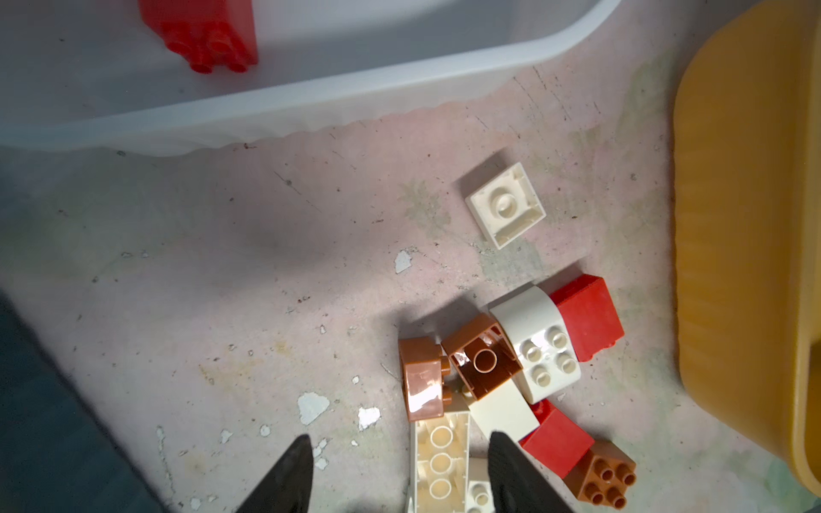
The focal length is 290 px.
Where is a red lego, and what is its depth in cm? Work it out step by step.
Location: (583, 300)
Endpoints: (573, 281), (603, 348)
Size in pixels = sqrt((603 - 573)**2 + (348 - 281)**2) = 73 px
Real size ~ 4.2 cm
Depth = focal length * real size / size in pixels = 290 * 4.2 / 73 = 16.7 cm
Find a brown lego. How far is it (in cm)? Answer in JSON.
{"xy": [477, 348], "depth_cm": 16.2}
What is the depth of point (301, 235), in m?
0.160
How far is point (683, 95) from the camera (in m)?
0.159
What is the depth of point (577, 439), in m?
0.182
